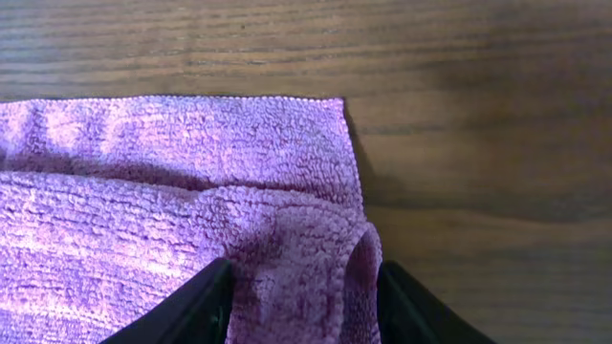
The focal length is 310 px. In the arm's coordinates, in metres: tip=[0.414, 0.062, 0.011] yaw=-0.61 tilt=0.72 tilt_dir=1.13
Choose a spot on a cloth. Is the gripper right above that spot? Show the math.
Cloth: pixel (241, 204)
Where the gripper would land: (302, 284)
Error right in the picture ≈ -0.019 m
Error up in the picture ≈ 0.024 m
Picture right, in the arm's axes = (cos(yaw), sin(yaw)) = (cos(-0.61), sin(-0.61)) = (0.820, -0.573)
Picture up, in the arm's axes = (-sin(yaw), cos(yaw)) = (0.573, 0.820)
Move = error right × picture right + error up × picture up = -0.019 × (0.820, -0.573) + 0.024 × (0.573, 0.820) = (-0.002, 0.031) m
Target = tip + move = (0.414, 0.062) + (-0.002, 0.031) = (0.412, 0.093) m
Length of the move = √((-0.002)² + 0.031²) = 0.031 m
Lined up (within 0.02 m)? 0.031 ≥ 0.02, so no
